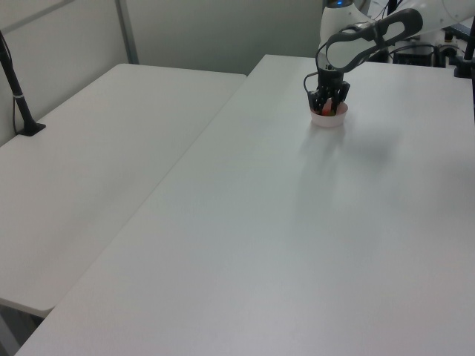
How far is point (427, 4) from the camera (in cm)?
98.6
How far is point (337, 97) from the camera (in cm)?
138.8
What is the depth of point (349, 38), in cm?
110.5
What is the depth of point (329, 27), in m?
1.212
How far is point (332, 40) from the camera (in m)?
1.140
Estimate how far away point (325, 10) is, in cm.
120.7
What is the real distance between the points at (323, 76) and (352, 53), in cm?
21.0
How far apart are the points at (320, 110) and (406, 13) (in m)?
0.437
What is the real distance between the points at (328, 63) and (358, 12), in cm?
15.4
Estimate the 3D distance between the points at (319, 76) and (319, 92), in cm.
4.6
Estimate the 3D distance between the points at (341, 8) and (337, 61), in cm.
15.1
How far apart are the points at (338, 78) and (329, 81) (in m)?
0.025
